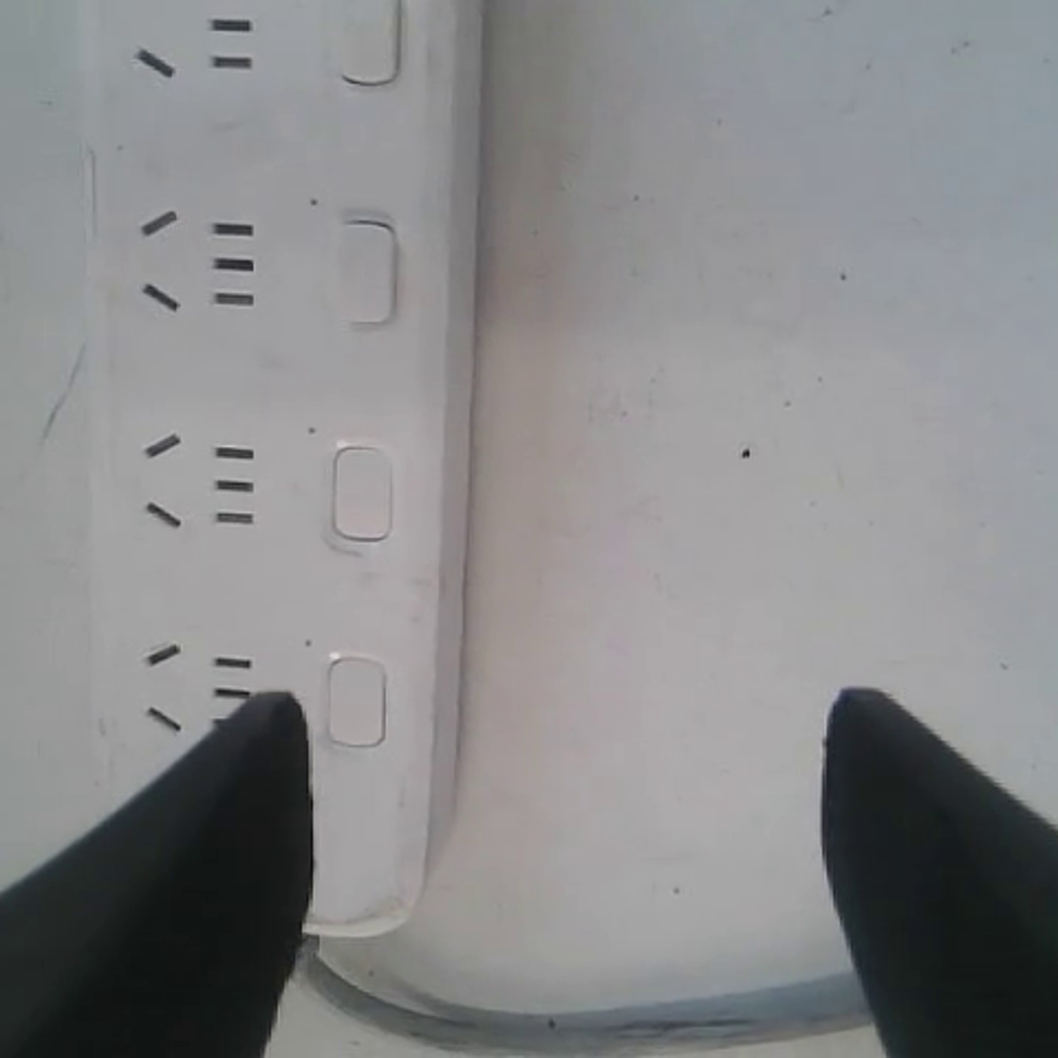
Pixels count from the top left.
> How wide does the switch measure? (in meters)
0.011 m
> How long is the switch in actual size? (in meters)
0.018 m
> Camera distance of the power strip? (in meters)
0.211 m
